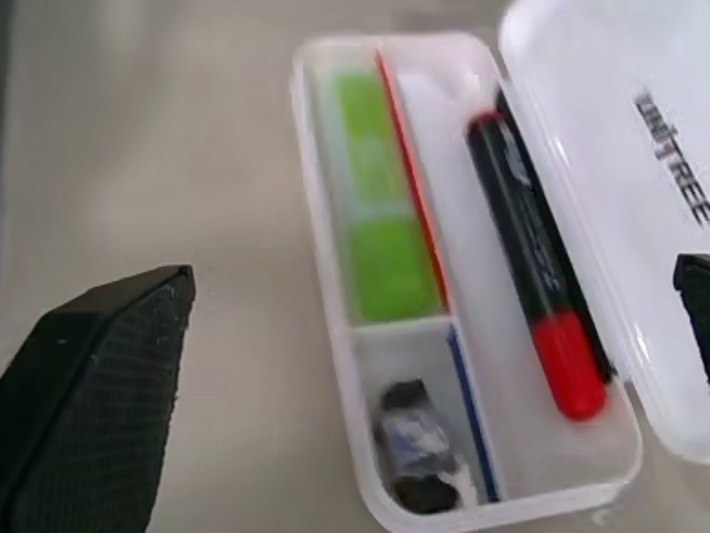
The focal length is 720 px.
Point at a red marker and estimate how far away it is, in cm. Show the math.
Location: (535, 261)
Edge pixels: (512, 274), (555, 259)
Apparent size = √((555 − 512)² + (274 − 259)²) = 46 px
Physical size ≈ 1.6 cm
Depth = focal length × physical size ÷ apparent size = 720 × 1.6 ÷ 46 = 25.0 cm
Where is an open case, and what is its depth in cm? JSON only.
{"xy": [701, 187], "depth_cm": 23.2}
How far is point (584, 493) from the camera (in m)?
0.22
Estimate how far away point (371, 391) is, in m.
0.24
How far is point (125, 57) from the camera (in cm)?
31.2
